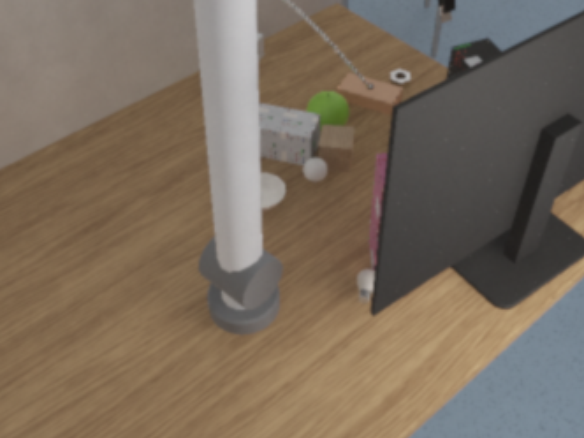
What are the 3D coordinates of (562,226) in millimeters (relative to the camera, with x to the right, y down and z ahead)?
(453, 12, 1220)

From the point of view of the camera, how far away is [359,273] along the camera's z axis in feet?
3.734

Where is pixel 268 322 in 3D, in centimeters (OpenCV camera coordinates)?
(-3.5, 15.5, 109.9)

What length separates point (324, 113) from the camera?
1.345 metres

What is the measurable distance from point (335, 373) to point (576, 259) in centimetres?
44.2

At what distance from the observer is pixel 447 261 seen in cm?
106.8

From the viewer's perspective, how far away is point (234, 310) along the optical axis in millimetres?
1087

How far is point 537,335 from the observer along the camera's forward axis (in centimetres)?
211.0

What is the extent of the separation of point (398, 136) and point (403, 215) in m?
0.147

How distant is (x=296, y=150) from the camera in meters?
1.317

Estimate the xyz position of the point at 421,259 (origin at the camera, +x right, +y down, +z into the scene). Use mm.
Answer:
(179, 56, 1010)

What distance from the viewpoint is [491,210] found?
3.448 feet

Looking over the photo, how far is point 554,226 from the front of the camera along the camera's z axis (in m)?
1.220

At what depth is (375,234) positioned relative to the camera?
44.10 inches

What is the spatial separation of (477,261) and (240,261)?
0.407 m
